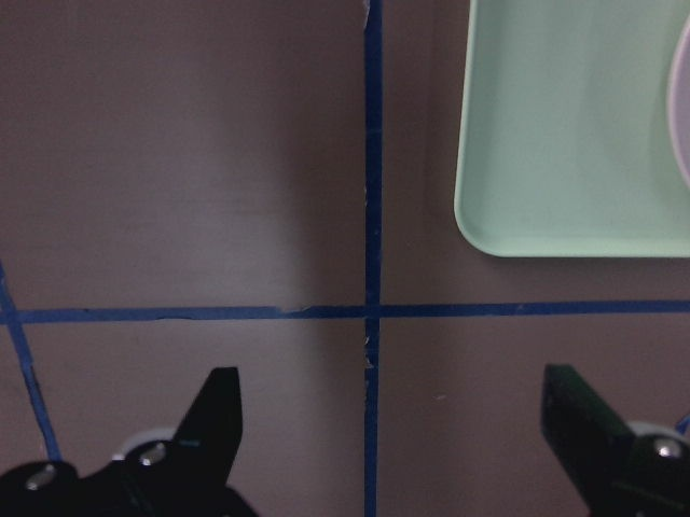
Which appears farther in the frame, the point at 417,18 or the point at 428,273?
the point at 428,273

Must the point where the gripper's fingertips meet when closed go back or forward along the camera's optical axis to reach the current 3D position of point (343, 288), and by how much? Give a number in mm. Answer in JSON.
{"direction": "forward", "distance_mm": 171}

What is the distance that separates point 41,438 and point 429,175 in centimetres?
33.7

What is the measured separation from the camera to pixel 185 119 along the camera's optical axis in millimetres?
287

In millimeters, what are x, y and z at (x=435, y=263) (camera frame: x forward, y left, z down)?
(325, -52, 4)

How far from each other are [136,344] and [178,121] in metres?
0.15

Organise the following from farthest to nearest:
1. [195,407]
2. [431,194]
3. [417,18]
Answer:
1. [431,194]
2. [417,18]
3. [195,407]

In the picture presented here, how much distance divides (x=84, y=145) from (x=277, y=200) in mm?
114

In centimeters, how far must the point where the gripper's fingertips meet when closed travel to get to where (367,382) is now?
20.6

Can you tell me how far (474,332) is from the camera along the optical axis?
0.35 metres

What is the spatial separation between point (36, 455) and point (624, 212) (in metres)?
0.45

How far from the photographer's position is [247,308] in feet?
1.09

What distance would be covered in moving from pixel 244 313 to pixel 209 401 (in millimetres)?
216

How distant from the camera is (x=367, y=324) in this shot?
0.34 metres

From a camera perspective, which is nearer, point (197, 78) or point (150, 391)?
point (197, 78)

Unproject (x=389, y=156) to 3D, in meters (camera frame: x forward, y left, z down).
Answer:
(0.298, -0.021, -0.059)

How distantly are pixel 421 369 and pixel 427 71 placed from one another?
19.8 centimetres

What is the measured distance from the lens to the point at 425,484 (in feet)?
1.30

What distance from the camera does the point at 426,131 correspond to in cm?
29.4

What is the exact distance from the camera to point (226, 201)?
30.5 centimetres

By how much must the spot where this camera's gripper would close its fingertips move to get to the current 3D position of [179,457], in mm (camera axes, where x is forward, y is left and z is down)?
(-57, 47, 2)

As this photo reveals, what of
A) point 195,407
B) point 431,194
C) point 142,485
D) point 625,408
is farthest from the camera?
point 625,408

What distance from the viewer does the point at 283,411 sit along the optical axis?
0.37 m

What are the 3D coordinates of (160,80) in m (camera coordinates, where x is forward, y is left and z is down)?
(0.279, 0.107, -0.098)

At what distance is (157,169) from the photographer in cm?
29.7

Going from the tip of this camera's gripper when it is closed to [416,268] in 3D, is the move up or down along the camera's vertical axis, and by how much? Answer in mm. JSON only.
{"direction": "up", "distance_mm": 31}
